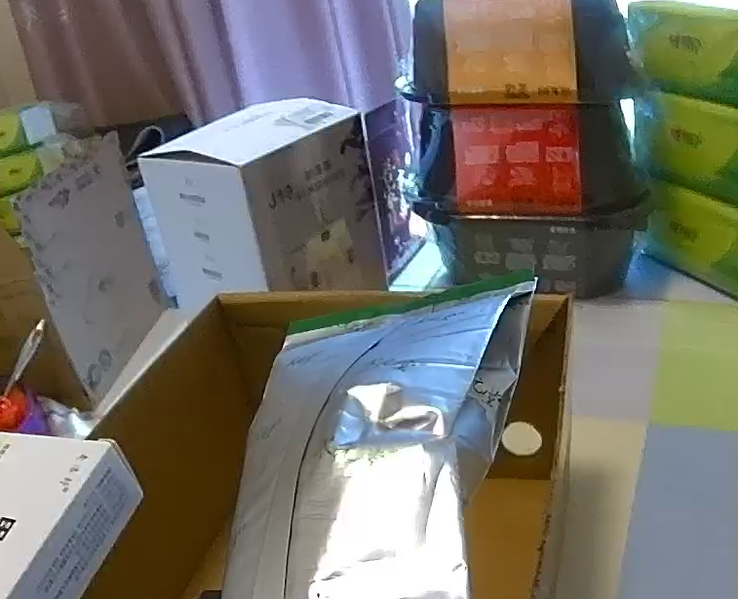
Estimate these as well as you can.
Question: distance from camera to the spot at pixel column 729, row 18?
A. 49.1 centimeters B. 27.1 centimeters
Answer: A.

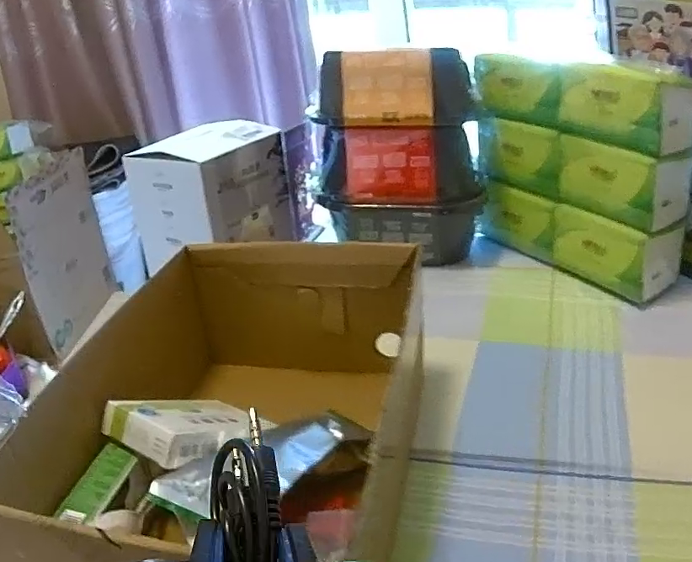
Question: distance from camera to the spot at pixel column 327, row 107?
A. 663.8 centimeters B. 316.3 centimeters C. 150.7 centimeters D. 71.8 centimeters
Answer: D.

